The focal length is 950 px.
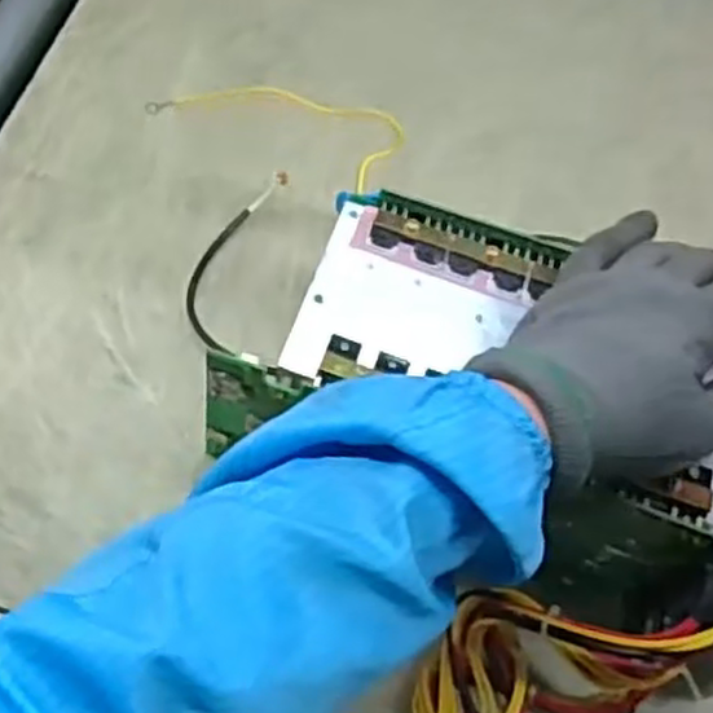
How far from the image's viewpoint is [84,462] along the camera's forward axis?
20.22 inches

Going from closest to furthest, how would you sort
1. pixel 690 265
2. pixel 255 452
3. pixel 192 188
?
pixel 255 452 → pixel 690 265 → pixel 192 188

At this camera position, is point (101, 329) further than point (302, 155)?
No

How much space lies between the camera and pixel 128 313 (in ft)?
1.842

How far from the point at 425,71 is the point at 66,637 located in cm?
50.5

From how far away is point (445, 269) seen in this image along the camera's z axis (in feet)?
1.526

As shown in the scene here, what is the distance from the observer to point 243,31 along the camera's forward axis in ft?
2.203

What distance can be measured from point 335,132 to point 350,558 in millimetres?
386

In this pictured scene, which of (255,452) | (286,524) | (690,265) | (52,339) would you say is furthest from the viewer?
(52,339)

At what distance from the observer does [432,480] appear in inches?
13.39

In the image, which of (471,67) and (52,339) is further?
(471,67)

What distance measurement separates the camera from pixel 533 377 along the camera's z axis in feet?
1.217

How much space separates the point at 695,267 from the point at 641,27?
0.360 meters

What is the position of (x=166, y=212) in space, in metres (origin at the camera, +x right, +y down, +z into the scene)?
(-0.122, -0.092, 0.597)

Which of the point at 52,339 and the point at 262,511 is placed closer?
the point at 262,511

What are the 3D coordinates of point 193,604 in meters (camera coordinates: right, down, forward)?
(-0.052, 0.079, 0.295)

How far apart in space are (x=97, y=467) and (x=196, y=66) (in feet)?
0.990

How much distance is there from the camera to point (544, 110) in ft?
2.217

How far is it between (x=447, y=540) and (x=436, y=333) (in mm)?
130

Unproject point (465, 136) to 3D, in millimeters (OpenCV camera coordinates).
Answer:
(71, -147, 647)

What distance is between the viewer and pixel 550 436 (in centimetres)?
36.3

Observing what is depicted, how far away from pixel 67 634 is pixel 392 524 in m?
0.115

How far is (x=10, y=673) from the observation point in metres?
0.273
